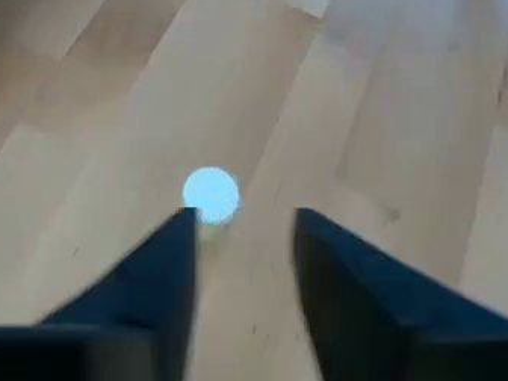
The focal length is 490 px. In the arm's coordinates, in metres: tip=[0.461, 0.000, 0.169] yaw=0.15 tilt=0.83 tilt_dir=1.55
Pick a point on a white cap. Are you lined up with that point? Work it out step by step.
White cap: pixel (209, 195)
Going straight down, the gripper lands at: (162, 329)
Gap right in the picture ~ 0.013 m
Gap up in the picture ~ 0.051 m
Picture right, in the arm's axes = (cos(yaw), sin(yaw)) = (cos(0.15), sin(0.15)) = (0.989, 0.149)
Picture up, in the arm's axes = (-sin(yaw), cos(yaw)) = (-0.149, 0.989)
Move = gap right * picture right + gap up * picture up = 0.013 * (0.989, 0.149) + 0.051 * (-0.149, 0.989) = (0.005, 0.052) m
Goal = tip + move = (0.461, 0.000) + (0.005, 0.052) = (0.466, 0.052) m
Length of the move = sqrt(0.005**2 + 0.052**2) = 0.052 m
Lined up (within 0.02 m)? 0.052 >= 0.02, so no
